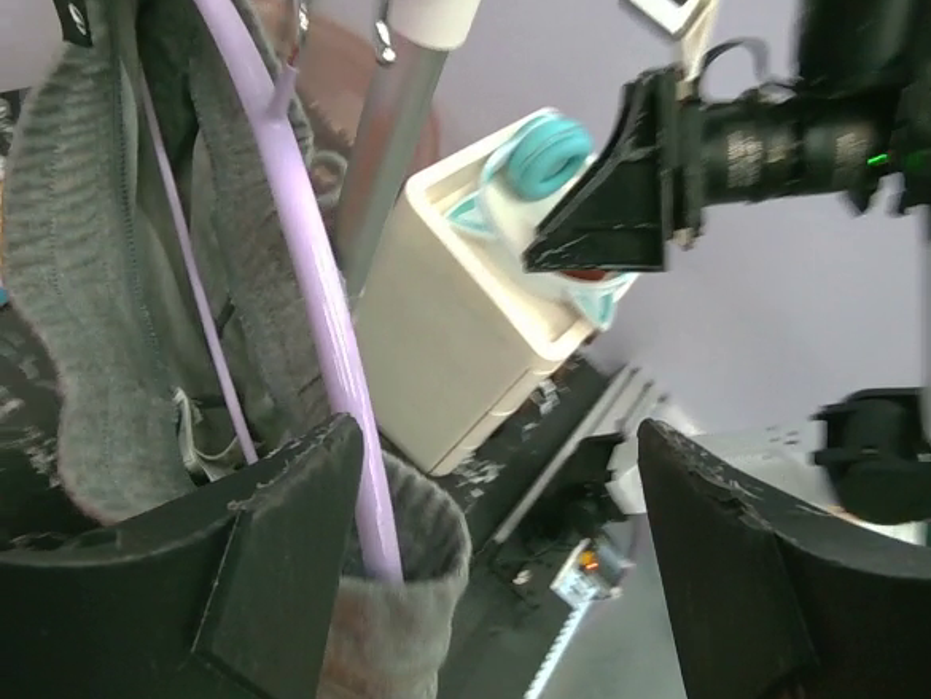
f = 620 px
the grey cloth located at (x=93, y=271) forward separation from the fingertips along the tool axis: 5 inches
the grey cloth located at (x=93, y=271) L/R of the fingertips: left
